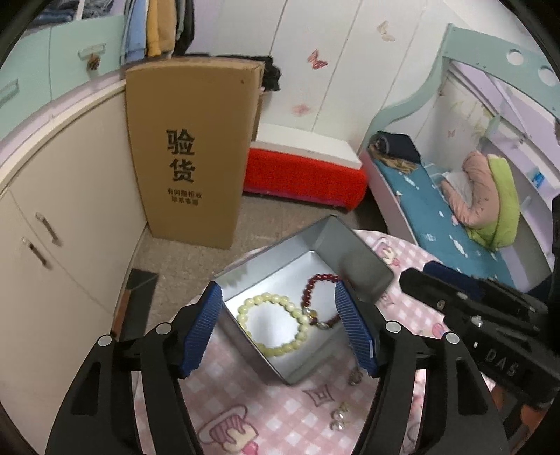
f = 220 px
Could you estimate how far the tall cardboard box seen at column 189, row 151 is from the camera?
66.9 centimetres
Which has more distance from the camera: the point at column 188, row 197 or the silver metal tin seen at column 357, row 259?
the point at column 188, row 197
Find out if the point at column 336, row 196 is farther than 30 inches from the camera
yes
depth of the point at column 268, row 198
137.8 centimetres
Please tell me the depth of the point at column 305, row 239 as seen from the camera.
21.6 centimetres
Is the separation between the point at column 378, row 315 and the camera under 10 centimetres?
yes
